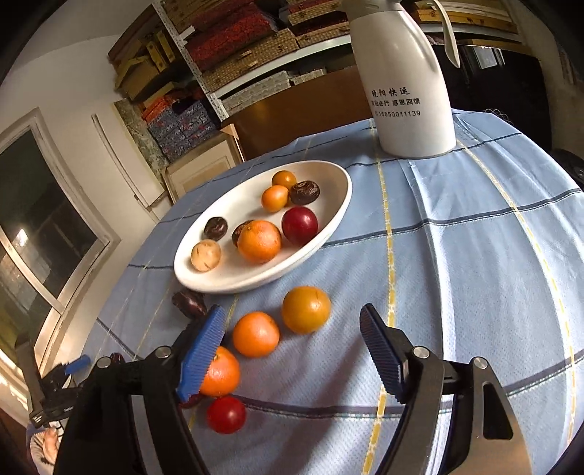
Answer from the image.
in the photo, does the white jug seen at x=405, y=84 have to go down or up to get to the yellow-orange fruit seen at x=305, y=309?
[1] down
[2] up
[1] down
Which direction, right or left, would a robot push the white jug seen at x=405, y=84 to get it to the small red fruit seen at x=226, y=415?
[1] right
[2] left
[2] left
In terms of the image's left and right, which way does the white jug seen at x=405, y=84 go to reach the yellow-orange fruit seen at x=305, y=309?
[1] right
[2] left
[2] left
